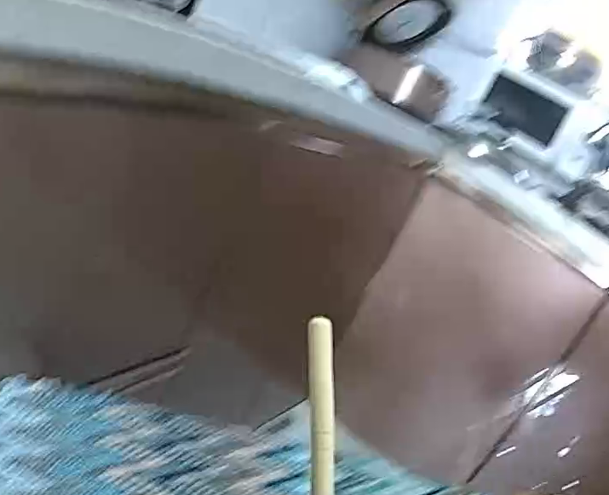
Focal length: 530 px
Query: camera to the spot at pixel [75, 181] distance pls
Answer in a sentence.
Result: The spot at pixel [75, 181] has a depth from the camera of 0.397 metres.
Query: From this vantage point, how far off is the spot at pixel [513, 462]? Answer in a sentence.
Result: Relative to the camera, the spot at pixel [513, 462] sits at a depth of 1.034 metres.
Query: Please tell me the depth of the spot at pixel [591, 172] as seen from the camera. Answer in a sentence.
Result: The range from the camera to the spot at pixel [591, 172] is 1.305 metres.
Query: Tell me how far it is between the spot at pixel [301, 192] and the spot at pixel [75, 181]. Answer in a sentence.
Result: From the spot at pixel [301, 192] to the spot at pixel [75, 181] it is 0.365 metres.
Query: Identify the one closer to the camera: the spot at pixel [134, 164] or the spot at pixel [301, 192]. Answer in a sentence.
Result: Out of the spot at pixel [134, 164] and the spot at pixel [301, 192], closest to the camera is the spot at pixel [134, 164].
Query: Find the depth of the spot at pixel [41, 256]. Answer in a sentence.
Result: The distance between the lens and the spot at pixel [41, 256] is 0.403 metres.
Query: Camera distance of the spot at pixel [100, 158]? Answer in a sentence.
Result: In camera coordinates, the spot at pixel [100, 158] has a depth of 0.407 metres.
